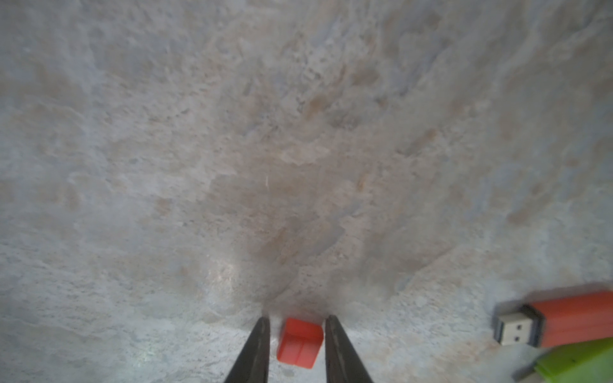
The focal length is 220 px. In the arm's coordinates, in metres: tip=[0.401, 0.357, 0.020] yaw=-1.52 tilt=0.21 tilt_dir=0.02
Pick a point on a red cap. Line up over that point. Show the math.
Red cap: at (299, 342)
Spot straight below the gripper: (299, 325)
Gap right in the picture ≈ 0.000 m
Gap up in the picture ≈ -0.002 m
Picture right, in the arm's axes = (cos(yaw), sin(yaw)) = (cos(-1.52), sin(-1.52)) = (0.051, -0.999)
Picture up, in the arm's axes = (-sin(yaw), cos(yaw)) = (0.999, 0.051)
Move = gap right × picture right + gap up × picture up = 0.000 × (0.051, -0.999) + (-0.002) × (0.999, 0.051) = (-0.002, 0.000) m
Target = tip + move = (0.401, 0.357) + (-0.002, 0.000) = (0.399, 0.357) m
Length of the move = √((-0.002)² + 0.000²) = 0.002 m
Lined up before the move (within 0.02 m)? 0.002 < 0.02, so yes
